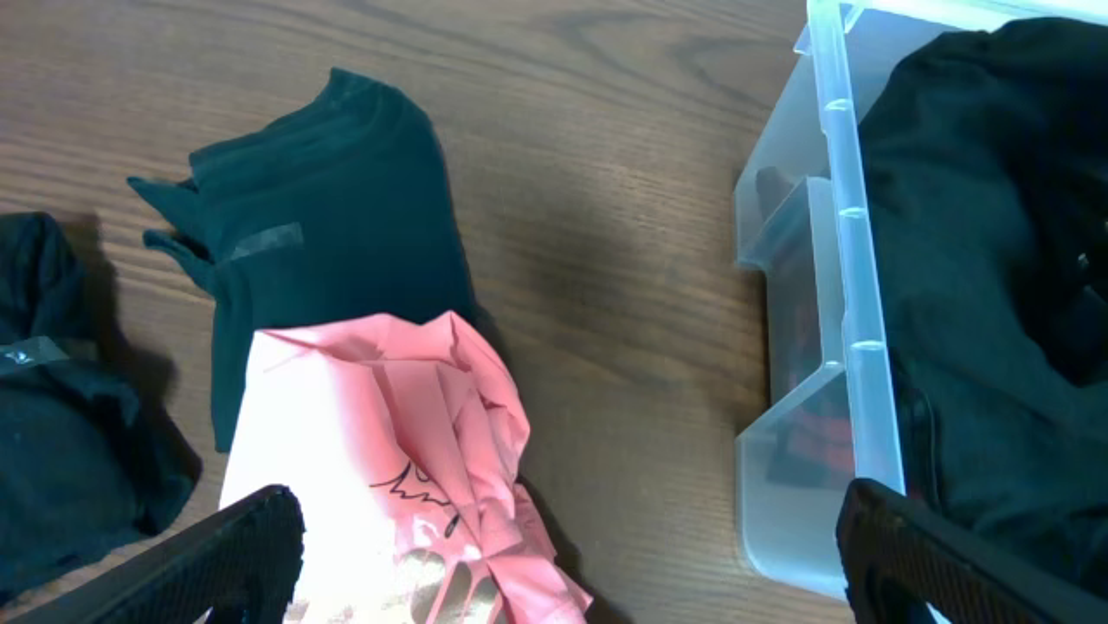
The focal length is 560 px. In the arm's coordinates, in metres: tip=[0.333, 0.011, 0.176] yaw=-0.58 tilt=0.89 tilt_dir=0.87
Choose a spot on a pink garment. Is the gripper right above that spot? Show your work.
Pink garment: at (433, 453)
Where the gripper would land: (501, 543)
Offset right in the picture ≈ -0.029 m
Offset up in the picture ≈ 0.032 m
Picture right, in the arm's axes = (cos(yaw), sin(yaw)) = (cos(-0.58), sin(-0.58)) = (0.836, -0.548)
Picture up, in the arm's axes = (-sin(yaw), cos(yaw)) = (0.548, 0.836)
Move = offset right · picture right + offset up · picture up = -0.029 · (0.836, -0.548) + 0.032 · (0.548, 0.836) = (-0.007, 0.043) m
Target = tip + move = (0.333, 0.011) + (-0.007, 0.043) = (0.326, 0.054) m
Length of the move = √((-0.007)² + 0.043²) = 0.044 m
Lined up (within 0.02 m)? 0.044 ≥ 0.02, so no
